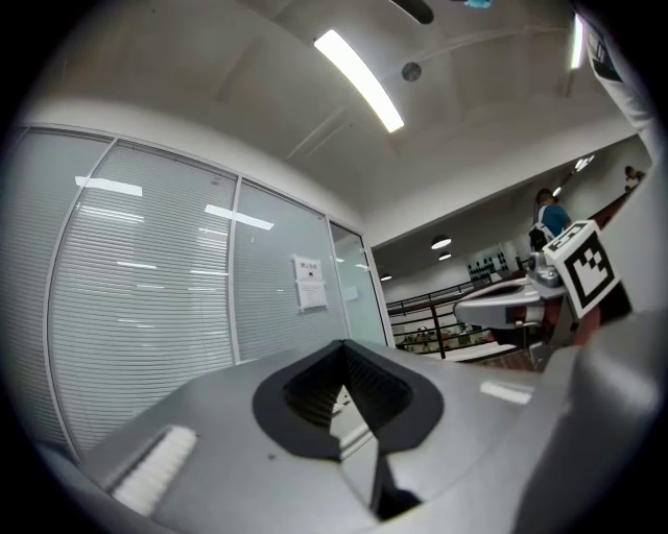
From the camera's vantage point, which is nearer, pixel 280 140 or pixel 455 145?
pixel 280 140

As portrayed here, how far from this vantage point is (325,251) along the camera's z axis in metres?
1.676

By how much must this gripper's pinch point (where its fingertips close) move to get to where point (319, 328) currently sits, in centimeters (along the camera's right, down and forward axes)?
(-14.3, 48.5, 116.8)

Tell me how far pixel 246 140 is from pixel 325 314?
1936 millimetres

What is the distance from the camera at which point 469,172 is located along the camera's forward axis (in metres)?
1.679

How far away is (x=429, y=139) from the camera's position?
2070 mm

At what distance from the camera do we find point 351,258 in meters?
2.184

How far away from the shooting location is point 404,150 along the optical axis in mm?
2379

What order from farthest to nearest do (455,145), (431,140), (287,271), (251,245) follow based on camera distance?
1. (431,140)
2. (455,145)
3. (287,271)
4. (251,245)

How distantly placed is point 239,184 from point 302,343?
136.1 cm

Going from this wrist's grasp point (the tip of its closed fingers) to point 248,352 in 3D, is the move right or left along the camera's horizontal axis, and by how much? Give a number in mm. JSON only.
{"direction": "left", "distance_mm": 525}

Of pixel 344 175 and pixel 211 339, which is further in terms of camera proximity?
pixel 344 175

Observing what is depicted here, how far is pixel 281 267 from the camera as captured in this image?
119.0 centimetres

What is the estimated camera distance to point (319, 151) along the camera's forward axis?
2119 mm

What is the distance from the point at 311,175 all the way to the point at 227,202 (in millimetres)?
1348

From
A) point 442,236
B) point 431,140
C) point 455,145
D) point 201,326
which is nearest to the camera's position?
point 201,326

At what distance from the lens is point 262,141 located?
1.410m

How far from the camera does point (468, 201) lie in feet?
5.603

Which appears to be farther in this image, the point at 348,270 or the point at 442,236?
the point at 442,236

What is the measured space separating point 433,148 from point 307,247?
2.705 meters

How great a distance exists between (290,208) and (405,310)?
225.8 cm

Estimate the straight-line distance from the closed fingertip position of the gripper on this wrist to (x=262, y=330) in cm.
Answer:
100.1

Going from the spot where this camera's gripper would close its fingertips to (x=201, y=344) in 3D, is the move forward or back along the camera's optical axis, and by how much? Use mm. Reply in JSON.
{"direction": "forward", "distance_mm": 503}

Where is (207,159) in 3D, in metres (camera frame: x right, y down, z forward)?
(-0.991, -0.819, 0.868)

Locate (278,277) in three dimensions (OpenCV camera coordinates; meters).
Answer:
(-0.433, 0.098, 1.138)

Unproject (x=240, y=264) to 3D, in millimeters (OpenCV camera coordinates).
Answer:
(-627, -4, 943)

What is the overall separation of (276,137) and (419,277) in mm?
5830
